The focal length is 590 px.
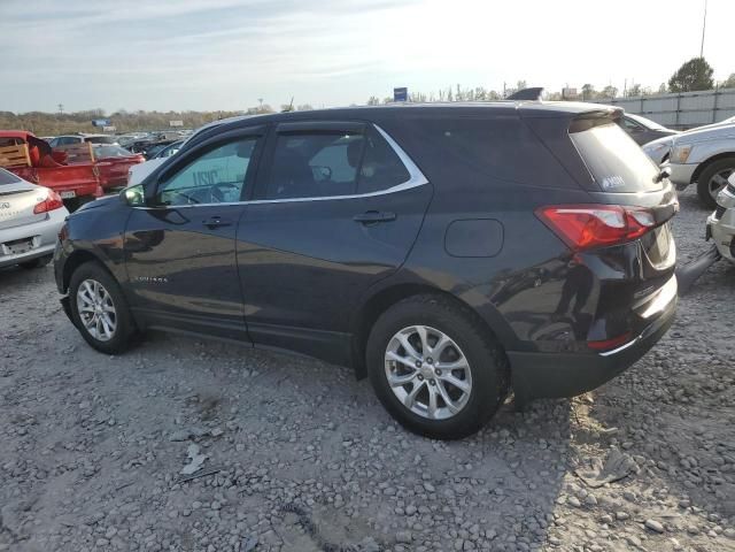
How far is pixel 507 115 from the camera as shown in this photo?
2959 mm

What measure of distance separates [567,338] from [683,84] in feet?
126

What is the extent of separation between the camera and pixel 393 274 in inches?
120

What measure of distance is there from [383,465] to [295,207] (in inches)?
60.3

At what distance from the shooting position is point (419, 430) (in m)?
3.21

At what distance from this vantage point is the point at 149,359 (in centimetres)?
457

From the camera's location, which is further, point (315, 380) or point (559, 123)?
point (315, 380)

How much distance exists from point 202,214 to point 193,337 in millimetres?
914

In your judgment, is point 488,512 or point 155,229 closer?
point 488,512

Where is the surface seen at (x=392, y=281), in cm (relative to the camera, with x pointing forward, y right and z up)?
(307, 13, -3)

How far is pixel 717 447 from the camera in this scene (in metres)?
2.97

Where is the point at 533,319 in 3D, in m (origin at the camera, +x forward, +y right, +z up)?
(2.78, 0.78, -0.20)

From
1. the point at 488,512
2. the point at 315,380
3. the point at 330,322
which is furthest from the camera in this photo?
the point at 315,380

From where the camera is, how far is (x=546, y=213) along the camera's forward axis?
270 centimetres

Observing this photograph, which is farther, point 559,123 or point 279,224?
point 279,224

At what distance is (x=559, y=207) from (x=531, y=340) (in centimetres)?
64

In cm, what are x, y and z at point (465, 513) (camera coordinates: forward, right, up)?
(266, 44, -107)

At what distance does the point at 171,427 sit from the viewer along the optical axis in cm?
355

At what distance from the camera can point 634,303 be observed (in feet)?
9.20

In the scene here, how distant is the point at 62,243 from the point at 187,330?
1502mm

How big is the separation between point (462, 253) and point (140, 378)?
2.65 metres

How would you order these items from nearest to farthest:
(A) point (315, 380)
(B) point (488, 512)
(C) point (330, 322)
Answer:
1. (B) point (488, 512)
2. (C) point (330, 322)
3. (A) point (315, 380)

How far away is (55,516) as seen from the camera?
280cm
